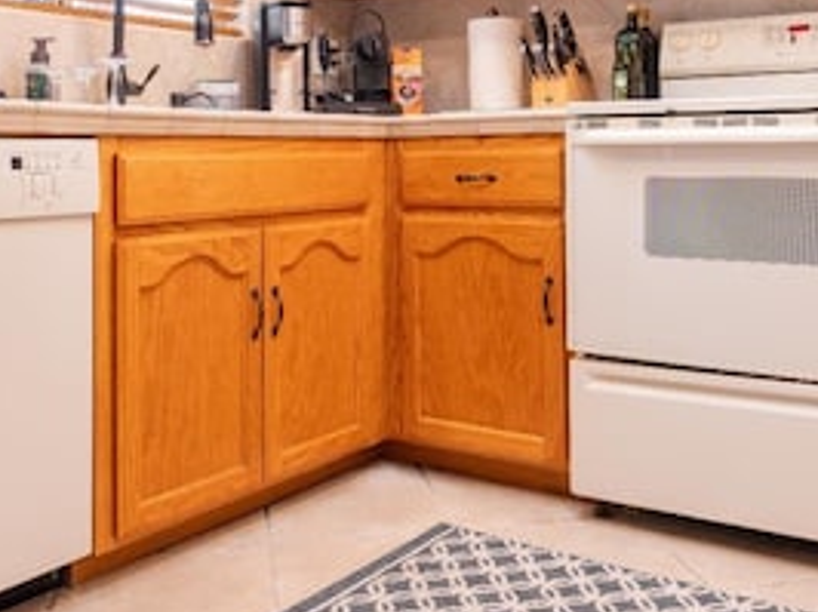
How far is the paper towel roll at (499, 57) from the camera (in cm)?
306.6
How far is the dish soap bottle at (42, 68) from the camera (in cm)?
245.3
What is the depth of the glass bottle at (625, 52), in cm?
283.6
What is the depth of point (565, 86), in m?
2.961
